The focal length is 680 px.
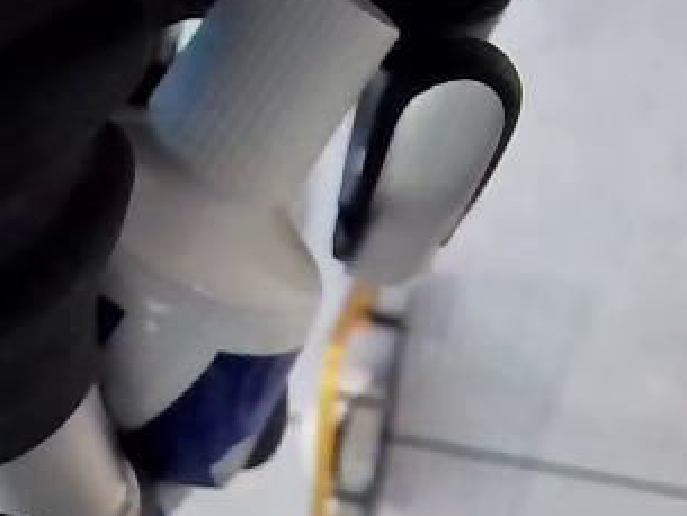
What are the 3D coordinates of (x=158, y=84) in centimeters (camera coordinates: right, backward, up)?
(-2.4, -8.9, 2.3)

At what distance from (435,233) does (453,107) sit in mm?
32

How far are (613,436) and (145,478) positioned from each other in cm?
62.0

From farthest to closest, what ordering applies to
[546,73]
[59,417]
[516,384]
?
[516,384] → [546,73] → [59,417]

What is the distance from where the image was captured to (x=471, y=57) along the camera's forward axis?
10.9 cm

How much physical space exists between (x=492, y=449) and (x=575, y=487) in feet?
0.264

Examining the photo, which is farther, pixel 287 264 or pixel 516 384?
pixel 516 384

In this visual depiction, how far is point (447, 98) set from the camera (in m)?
0.112

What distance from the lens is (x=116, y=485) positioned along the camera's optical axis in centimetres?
8.8

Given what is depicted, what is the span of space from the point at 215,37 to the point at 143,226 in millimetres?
24

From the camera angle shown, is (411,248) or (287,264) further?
(411,248)

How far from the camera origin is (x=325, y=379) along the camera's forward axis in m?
0.536

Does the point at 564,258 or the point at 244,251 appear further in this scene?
the point at 564,258

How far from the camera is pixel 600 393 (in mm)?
628

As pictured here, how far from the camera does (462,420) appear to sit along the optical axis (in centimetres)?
68.2

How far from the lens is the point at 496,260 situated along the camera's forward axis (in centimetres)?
58.5

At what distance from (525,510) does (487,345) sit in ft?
0.679

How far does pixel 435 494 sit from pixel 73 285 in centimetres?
73.4

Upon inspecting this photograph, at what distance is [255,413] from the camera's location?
0.102 meters

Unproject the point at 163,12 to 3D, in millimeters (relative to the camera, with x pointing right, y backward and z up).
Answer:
(-20, -78, 28)

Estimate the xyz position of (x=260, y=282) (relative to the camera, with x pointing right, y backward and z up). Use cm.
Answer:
(-1.1, -9.0, -0.3)

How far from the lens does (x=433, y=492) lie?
74.3cm

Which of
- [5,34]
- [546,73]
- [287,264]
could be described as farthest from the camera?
[546,73]
